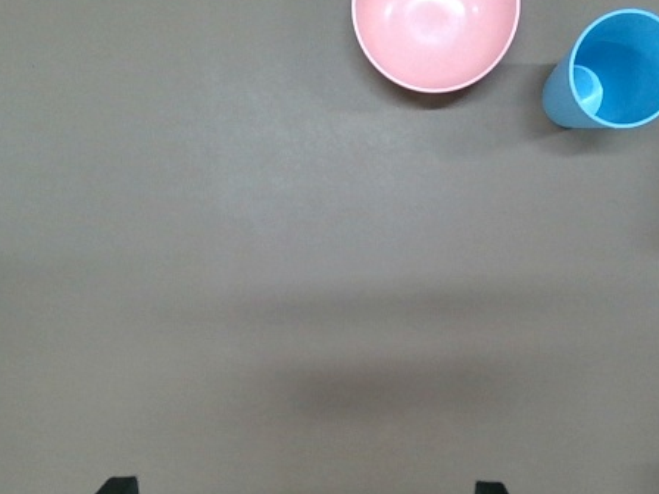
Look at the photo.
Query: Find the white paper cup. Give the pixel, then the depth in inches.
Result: white paper cup not found
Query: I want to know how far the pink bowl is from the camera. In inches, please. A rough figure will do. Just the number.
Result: 20
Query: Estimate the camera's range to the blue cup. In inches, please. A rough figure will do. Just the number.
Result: 19
